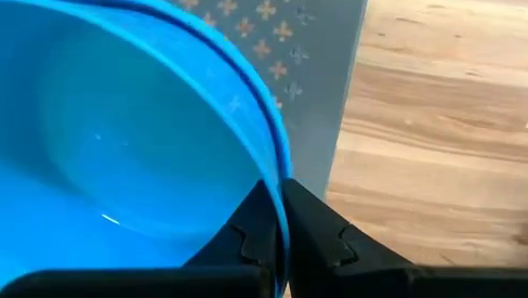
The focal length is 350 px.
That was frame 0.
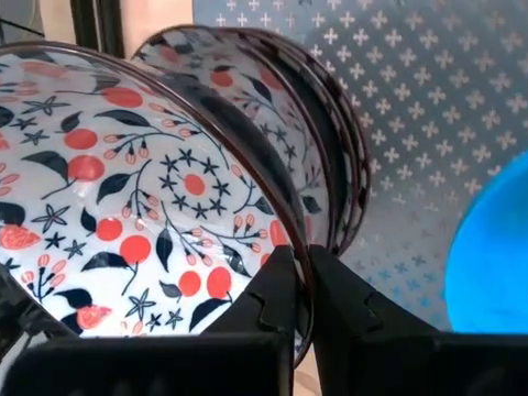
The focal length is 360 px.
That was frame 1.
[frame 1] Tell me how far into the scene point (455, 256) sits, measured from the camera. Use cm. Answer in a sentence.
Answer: The depth is 12.5 centimetres.
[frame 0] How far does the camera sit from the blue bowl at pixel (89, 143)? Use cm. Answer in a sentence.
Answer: It's roughly 13.5 centimetres from the lens.
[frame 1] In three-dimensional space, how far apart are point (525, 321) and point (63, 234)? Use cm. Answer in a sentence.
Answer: The distance is about 20.7 centimetres.
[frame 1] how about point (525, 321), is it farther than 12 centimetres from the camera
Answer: yes
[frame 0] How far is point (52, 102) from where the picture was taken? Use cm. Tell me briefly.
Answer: Roughly 12.5 centimetres.
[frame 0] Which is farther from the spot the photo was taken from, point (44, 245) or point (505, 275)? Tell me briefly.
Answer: Probably point (44, 245).
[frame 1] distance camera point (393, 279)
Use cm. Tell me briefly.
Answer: Around 21.6 centimetres.
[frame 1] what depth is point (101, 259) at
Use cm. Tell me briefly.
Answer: Estimated at 16.6 centimetres.
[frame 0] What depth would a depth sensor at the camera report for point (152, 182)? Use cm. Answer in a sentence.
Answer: It's roughly 14.2 centimetres from the lens.
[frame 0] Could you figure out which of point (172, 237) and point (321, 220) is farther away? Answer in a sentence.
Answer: I'd go with point (172, 237).
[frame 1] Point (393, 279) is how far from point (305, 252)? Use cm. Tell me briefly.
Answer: Around 14.6 centimetres.
